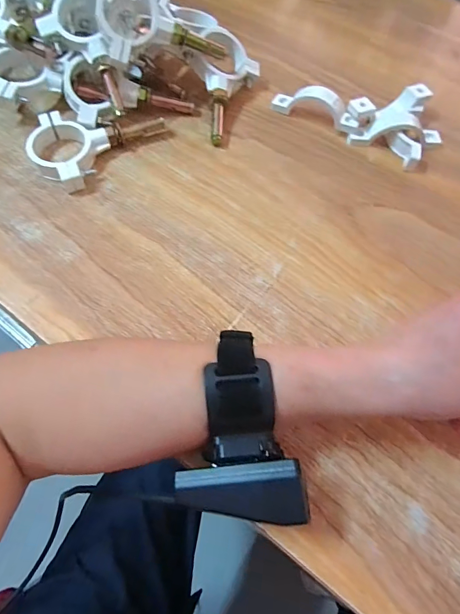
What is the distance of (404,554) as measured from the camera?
0.25 metres

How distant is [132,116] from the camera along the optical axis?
372mm

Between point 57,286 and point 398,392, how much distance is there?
0.24 metres

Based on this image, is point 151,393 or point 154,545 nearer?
point 151,393

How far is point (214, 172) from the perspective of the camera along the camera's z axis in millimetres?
356

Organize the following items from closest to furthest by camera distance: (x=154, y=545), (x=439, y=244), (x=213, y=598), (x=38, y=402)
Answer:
(x=38, y=402), (x=439, y=244), (x=154, y=545), (x=213, y=598)

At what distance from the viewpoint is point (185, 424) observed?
0.702 ft

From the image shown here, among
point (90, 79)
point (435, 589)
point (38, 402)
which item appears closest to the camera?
point (38, 402)

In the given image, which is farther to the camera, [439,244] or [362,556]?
[439,244]

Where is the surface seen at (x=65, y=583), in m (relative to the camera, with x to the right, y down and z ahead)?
(-0.175, 0.290, 0.435)

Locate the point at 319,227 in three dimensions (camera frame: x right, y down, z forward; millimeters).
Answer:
(76, -69, 339)

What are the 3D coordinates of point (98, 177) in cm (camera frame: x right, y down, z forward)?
(-12.0, -11.8, 34.2)

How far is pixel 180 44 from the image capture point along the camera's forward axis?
1.156ft

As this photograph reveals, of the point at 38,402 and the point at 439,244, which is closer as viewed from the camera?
the point at 38,402

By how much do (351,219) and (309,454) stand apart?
19.7cm

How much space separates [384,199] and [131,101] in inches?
10.11

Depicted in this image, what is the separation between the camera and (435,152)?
0.39 m

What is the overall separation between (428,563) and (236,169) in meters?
0.31

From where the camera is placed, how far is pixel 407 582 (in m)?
0.24

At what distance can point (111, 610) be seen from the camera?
417 millimetres

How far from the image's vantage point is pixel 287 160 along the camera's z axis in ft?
1.22

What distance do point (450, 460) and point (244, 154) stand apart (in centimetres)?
29.0

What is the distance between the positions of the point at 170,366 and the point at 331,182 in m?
0.24
